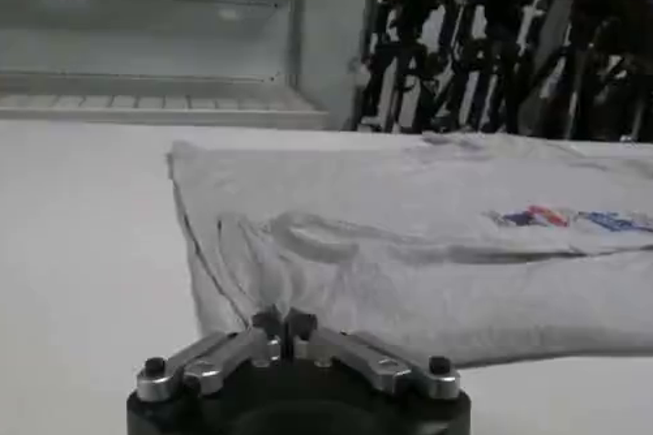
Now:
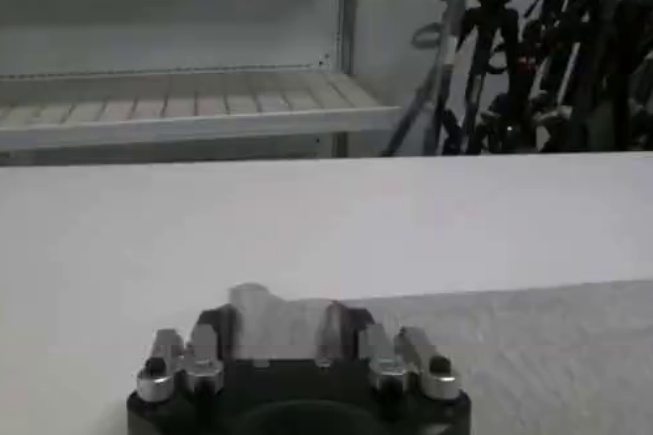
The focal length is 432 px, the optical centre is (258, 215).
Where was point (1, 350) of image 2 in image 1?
[42, 193]
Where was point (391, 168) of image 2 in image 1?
[302, 134]
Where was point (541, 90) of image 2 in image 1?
[446, 110]
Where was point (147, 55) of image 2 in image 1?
[123, 62]
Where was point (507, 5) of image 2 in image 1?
[418, 40]
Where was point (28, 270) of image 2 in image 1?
[50, 165]
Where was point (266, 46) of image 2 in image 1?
[227, 61]
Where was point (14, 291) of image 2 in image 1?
[44, 172]
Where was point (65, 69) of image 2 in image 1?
[49, 69]
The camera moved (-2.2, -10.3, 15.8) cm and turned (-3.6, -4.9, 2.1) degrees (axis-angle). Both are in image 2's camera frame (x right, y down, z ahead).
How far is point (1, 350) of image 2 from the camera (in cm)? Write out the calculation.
Match in image 1: (42, 193)
Lens distortion: small
Corrected for the turn = (42, 193) rotated by (3.6, 4.9, -2.1) degrees = (84, 174)
Shift in y = 174 - 350 = -176 px
Pixels from centre = 174 - 215 = -41 px
Depth = (focal length * move down - pixels from centre * move ahead) / shift = (432 * (-10.3) - (-41) * 15.8) / (-176) = (-4449.6 - (-647.8)) / (-176) = -3801.8 / (-176) = 21.6 cm
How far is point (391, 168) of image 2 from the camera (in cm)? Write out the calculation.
Match in image 1: (302, 134)
Lens distortion: small
Corrected for the turn = (302, 134) rotated by (3.6, 4.9, -2.1) degrees = (337, 102)
Shift in y = 102 - 168 = -66 px
Pixels from centre = 102 - 215 = -113 px
Depth = (focal length * move down - pixels from centre * move ahead) / shift = (432 * (-10.3) - (-113) * 15.8) / (-66) = (-4449.6 - (-1785.4)) / (-66) = -2664.2 / (-66) = 40.4 cm
